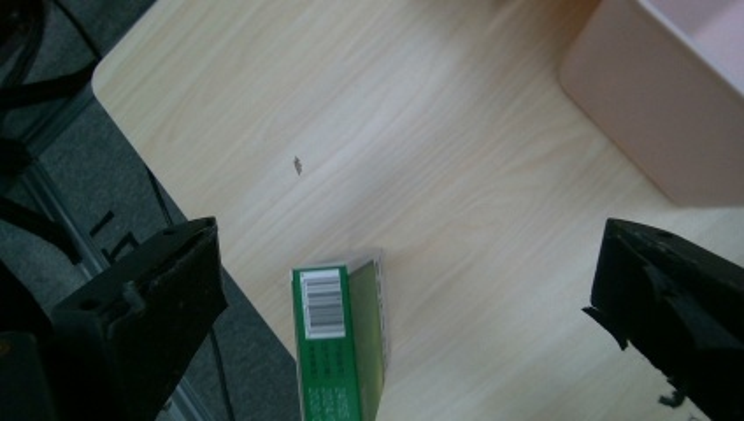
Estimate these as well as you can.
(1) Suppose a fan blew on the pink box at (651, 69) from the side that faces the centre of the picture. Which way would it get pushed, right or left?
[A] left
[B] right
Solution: B
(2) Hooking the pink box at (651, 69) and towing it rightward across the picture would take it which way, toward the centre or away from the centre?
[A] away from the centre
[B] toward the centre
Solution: A
